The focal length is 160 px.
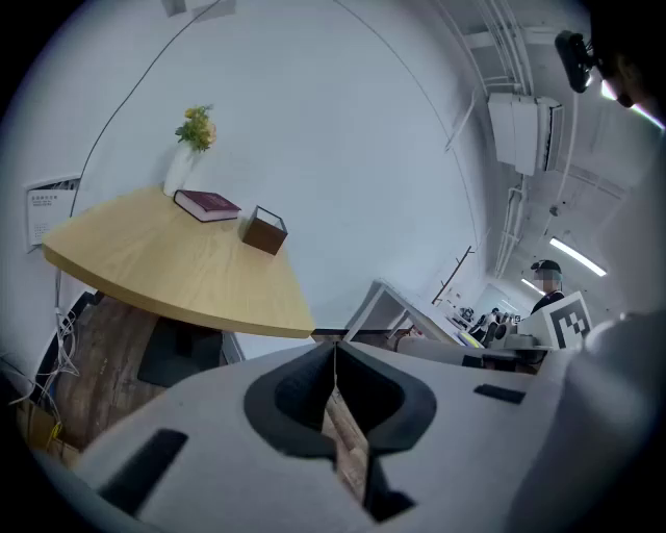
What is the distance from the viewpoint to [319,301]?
1.137m

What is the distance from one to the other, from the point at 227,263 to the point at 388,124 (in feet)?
3.550

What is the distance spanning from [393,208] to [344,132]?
587 mm

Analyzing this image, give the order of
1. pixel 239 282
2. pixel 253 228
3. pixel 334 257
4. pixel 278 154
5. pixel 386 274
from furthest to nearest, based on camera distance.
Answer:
pixel 386 274 → pixel 334 257 → pixel 278 154 → pixel 253 228 → pixel 239 282

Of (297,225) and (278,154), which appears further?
(297,225)

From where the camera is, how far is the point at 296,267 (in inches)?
36.04

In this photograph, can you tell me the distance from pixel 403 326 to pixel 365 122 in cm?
223.8

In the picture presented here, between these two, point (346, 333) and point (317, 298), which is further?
point (346, 333)

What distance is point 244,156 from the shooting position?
1.764 ft

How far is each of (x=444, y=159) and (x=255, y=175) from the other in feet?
4.732

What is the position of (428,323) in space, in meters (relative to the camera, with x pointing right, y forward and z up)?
(0.647, 0.934, -0.390)

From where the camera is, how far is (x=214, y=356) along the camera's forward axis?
652mm

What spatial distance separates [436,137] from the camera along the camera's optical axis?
0.878 metres

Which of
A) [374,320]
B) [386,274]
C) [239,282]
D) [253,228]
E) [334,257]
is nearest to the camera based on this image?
[239,282]

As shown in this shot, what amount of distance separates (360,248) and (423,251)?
78.9 cm

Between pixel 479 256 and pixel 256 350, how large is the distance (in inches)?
142.79

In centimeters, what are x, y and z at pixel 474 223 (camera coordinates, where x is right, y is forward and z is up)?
(199.8, 174.1, 59.9)

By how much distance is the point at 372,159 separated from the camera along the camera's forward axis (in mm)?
789

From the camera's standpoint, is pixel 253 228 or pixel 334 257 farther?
pixel 334 257

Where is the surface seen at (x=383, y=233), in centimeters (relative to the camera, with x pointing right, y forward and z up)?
(36.9, 109.3, 23.1)

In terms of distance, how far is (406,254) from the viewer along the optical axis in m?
1.327

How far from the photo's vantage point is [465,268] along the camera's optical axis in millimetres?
2200

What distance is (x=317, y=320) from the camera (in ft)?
4.007
